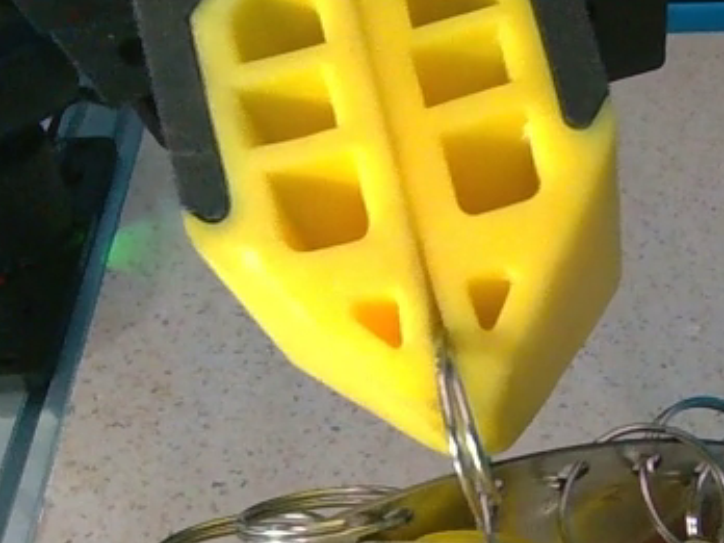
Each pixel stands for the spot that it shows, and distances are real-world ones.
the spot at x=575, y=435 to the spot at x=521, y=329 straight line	28.2 cm
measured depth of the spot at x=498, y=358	8.6 cm
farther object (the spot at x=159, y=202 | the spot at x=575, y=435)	the spot at x=159, y=202
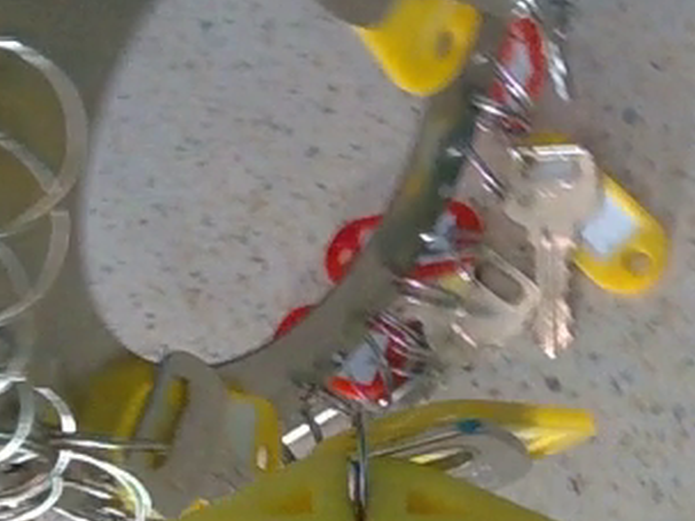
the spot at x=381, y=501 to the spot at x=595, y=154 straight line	17.8 cm
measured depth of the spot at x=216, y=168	29.6 cm
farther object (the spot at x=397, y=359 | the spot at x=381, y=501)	the spot at x=397, y=359
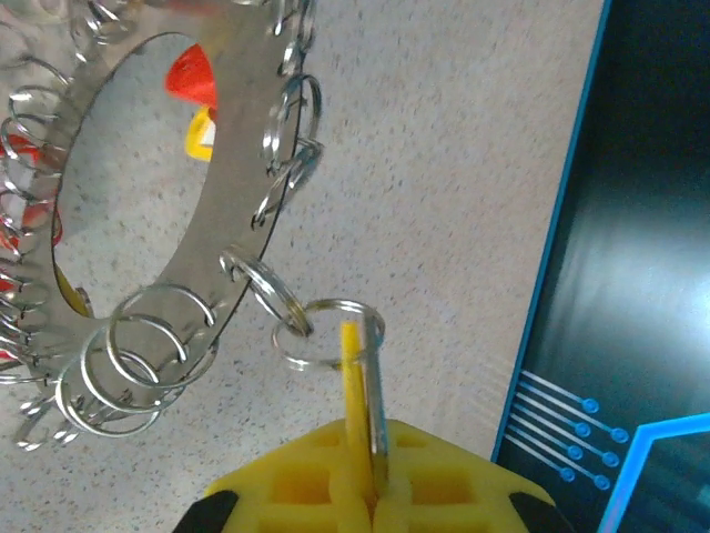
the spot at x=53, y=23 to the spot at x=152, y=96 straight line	4.1 cm
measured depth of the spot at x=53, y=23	16.2 cm
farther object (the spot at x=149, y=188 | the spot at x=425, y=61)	the spot at x=425, y=61
